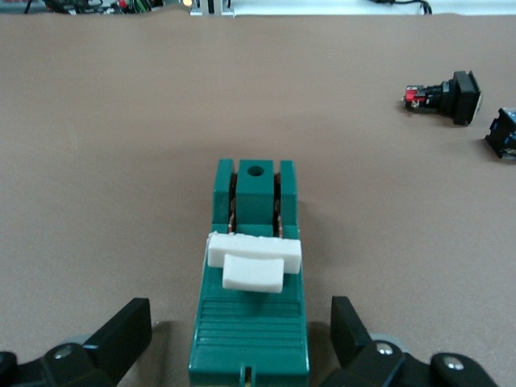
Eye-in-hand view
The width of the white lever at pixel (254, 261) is 2.2 cm.
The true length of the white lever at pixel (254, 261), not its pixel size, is 3.6 cm.
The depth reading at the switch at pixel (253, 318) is 11.7 cm.
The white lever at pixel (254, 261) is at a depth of 12.1 cm.
